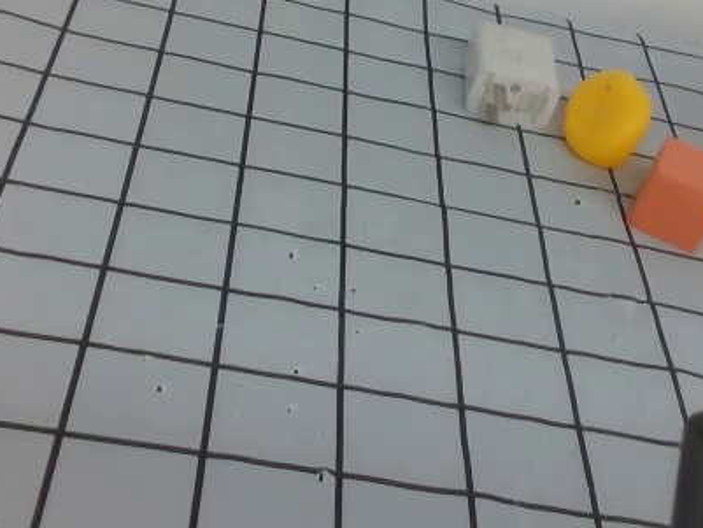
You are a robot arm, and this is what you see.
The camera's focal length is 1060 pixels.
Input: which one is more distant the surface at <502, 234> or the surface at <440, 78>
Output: The surface at <440, 78>.
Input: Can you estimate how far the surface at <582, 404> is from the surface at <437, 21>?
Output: 289 mm.
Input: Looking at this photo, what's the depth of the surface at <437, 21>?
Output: 633 mm.
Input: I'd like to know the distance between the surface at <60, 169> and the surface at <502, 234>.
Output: 202 mm.
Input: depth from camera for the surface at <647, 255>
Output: 515 mm.
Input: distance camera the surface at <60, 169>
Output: 450 mm.
